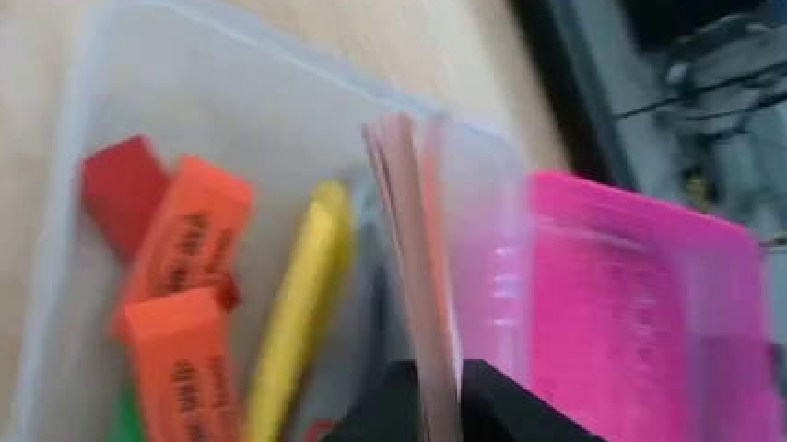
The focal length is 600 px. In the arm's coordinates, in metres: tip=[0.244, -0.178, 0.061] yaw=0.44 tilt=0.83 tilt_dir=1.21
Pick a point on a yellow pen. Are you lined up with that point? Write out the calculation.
Yellow pen: pixel (293, 352)
Where the gripper would land if lowered vertically: (279, 383)
Offset right in the image: about 0.003 m
Offset up in the image: about 0.009 m
Image right, in the arm's axes = (cos(yaw), sin(yaw)) = (cos(0.44), sin(0.44)) = (0.905, 0.426)
Image up, in the arm's axes = (-sin(yaw), cos(yaw)) = (-0.426, 0.905)
Move = offset right * image right + offset up * image up = 0.003 * (0.905, 0.426) + 0.009 * (-0.426, 0.905) = (-0.001, 0.009) m
Target = tip + move = (0.244, -0.178) + (-0.001, 0.009) = (0.243, -0.169) m
Distance to move = sqrt((-0.001)^2 + 0.009^2) = 0.009 m
Lined up (within 0.02 m)? 0.009 < 0.02, so yes
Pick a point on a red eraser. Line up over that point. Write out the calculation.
Red eraser: pixel (126, 186)
Where the gripper would land if lowered vertically: (279, 383)
Offset right in the image: about -0.042 m
Offset up in the image: about 0.045 m
Image right, in the arm's axes = (cos(yaw), sin(yaw)) = (cos(0.44), sin(0.44)) = (0.905, 0.426)
Image up, in the arm's axes = (-sin(yaw), cos(yaw)) = (-0.426, 0.905)
Move = offset right * image right + offset up * image up = -0.042 * (0.905, 0.426) + 0.045 * (-0.426, 0.905) = (-0.057, 0.023) m
Target = tip + move = (0.244, -0.178) + (-0.057, 0.023) = (0.187, -0.155) m
Distance to move = sqrt((-0.057)^2 + 0.023^2) = 0.061 m
Lined up to begin with (within 0.02 m)? 0.061 >= 0.02, so no
